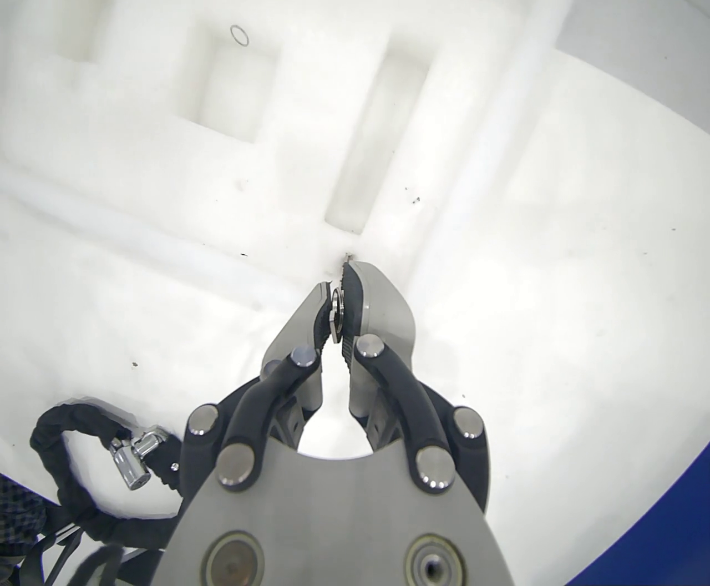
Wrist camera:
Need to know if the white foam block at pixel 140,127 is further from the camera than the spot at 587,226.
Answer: No.
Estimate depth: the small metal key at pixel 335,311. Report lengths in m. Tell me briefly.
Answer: The small metal key at pixel 335,311 sits 0.117 m from the camera.
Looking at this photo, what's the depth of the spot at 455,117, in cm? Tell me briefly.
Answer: The camera is separated from the spot at 455,117 by 13.3 cm.
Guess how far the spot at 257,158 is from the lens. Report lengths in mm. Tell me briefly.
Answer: From the viewpoint of this photo, the spot at 257,158 is 146 mm away.
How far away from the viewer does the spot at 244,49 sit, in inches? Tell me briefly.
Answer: In this image, the depth of the spot at 244,49 is roughly 5.2 in.
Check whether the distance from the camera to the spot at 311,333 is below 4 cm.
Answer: No.
